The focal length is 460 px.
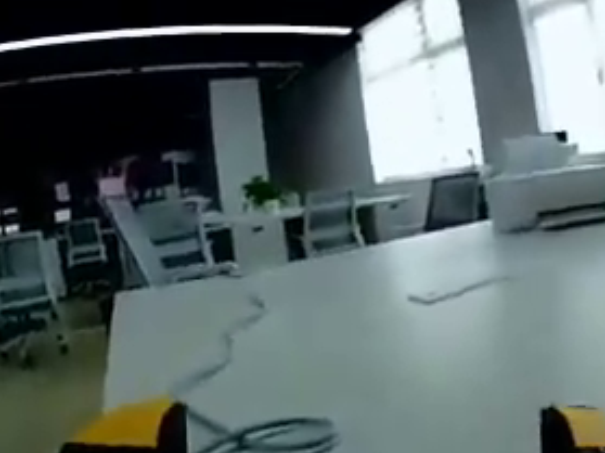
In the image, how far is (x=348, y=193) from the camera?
140.03 inches

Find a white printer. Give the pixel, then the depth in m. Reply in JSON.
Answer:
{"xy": [560, 183], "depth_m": 1.104}

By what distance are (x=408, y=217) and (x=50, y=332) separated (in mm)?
3358

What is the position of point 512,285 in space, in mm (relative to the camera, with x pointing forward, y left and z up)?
(655, -326, -95)

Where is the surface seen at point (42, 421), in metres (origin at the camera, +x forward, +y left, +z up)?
(1.870, 1.329, -0.983)

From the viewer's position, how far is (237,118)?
18.266 feet

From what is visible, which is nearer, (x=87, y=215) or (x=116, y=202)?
(x=116, y=202)

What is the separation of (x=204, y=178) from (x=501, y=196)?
15.297 feet

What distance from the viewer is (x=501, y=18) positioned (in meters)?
2.938

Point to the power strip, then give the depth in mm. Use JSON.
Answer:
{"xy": [452, 293], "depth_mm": 663}

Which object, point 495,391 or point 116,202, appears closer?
point 495,391

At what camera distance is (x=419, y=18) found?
3850 millimetres

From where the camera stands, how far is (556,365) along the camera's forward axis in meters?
0.353

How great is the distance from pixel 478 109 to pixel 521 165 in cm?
223.4

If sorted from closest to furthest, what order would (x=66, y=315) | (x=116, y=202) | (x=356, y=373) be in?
(x=356, y=373) → (x=116, y=202) → (x=66, y=315)

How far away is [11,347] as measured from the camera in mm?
3069

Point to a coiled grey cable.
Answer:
(261, 434)

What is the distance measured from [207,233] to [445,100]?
7.615 ft

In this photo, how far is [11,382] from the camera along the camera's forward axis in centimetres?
237.0

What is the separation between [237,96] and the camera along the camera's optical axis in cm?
558.8
